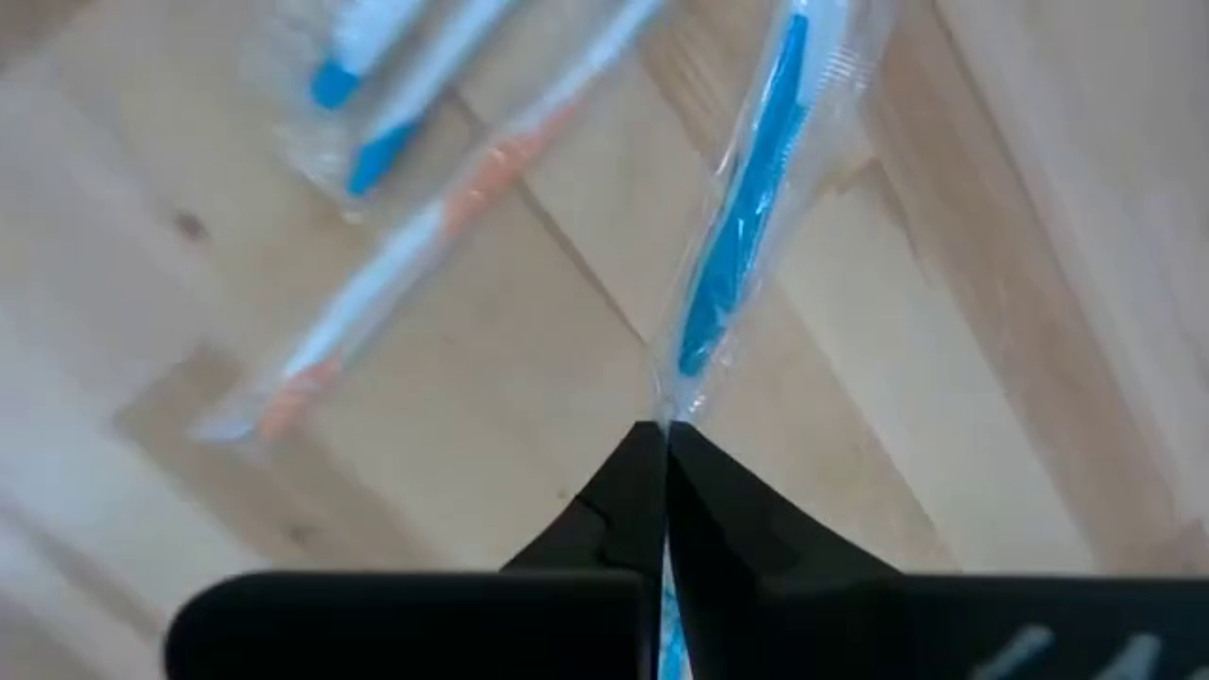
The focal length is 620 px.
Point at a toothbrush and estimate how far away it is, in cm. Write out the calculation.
Position in the image: (257, 414)
Edge pixels: (228, 441), (640, 33)
Apparent size = √((640 − 228)² + (441 − 33)²) = 580 px
Actual size ≈ 16.2 cm
Distance = focal length × actual size / apparent size = 620 × 16.2 / 580 = 17.3 cm
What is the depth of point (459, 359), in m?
0.179
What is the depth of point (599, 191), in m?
0.172
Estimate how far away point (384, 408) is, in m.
0.180
